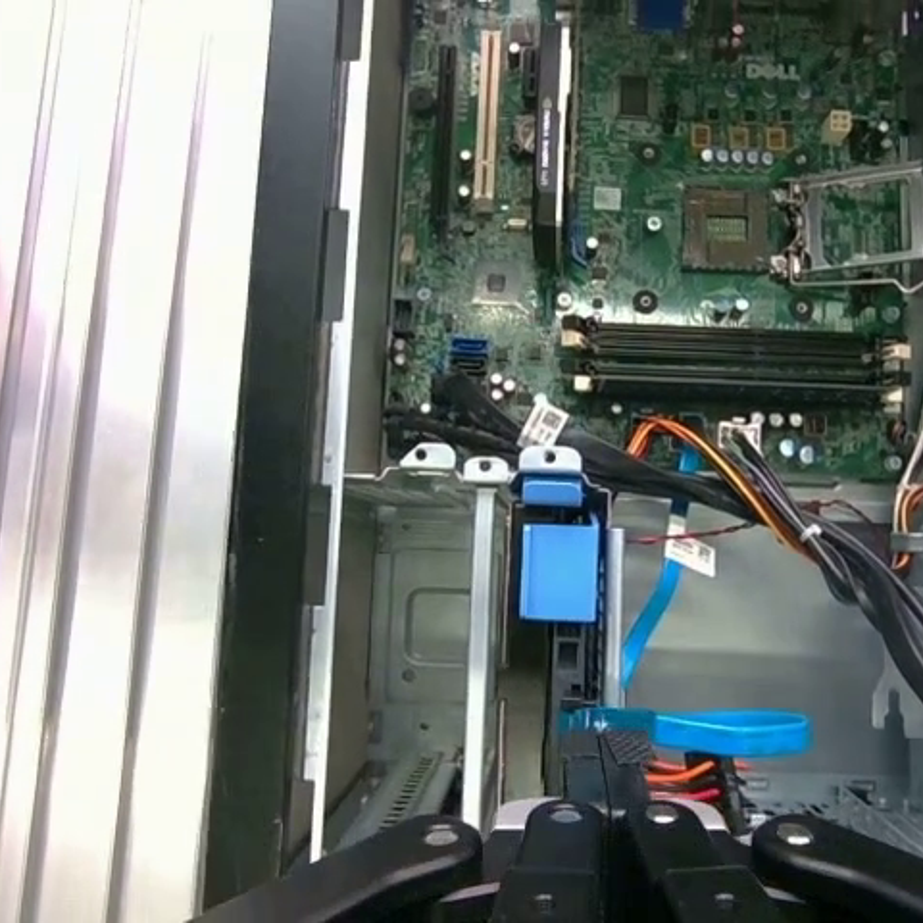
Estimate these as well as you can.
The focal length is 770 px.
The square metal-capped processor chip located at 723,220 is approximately 40 millimeters in width.
